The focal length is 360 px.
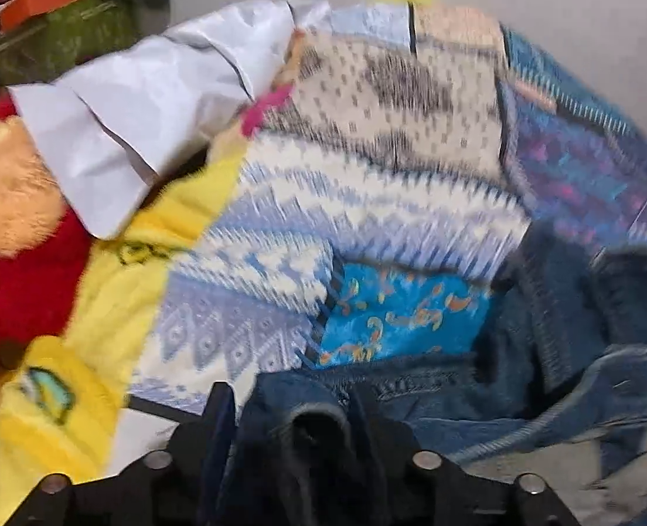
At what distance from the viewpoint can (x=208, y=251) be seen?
0.20 metres

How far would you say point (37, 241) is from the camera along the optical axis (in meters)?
0.22

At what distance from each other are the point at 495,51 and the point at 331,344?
462 millimetres

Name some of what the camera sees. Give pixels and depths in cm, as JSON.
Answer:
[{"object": "blue denim jacket", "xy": [583, 346], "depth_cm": 15.6}]

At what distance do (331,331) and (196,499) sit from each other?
0.428 feet

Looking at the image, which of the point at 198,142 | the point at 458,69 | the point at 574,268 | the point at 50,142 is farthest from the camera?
the point at 458,69

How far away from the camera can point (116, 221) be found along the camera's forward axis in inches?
9.98

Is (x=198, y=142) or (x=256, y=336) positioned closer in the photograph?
(x=256, y=336)

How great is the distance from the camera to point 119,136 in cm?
27.4

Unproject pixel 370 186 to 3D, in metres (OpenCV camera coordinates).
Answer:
(0.037, -0.060, 0.275)

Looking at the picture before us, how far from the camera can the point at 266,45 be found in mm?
395

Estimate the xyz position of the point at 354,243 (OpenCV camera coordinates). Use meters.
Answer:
(0.019, -0.012, 0.221)

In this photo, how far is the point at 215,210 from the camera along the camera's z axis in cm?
23.9

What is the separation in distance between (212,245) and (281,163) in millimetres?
94

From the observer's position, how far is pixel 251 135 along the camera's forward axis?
0.28 m

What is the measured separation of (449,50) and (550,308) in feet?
1.24

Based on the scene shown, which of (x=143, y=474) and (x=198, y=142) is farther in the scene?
(x=198, y=142)

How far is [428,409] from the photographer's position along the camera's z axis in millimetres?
164
